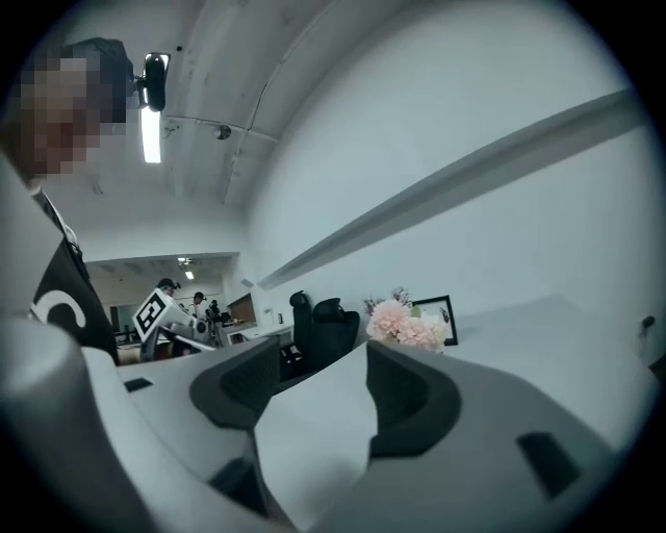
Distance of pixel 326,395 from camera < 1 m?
yes
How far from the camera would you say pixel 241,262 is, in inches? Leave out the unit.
102.1
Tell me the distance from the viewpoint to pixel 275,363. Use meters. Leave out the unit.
0.081
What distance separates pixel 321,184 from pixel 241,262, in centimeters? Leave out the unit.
211.0
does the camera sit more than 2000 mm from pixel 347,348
no
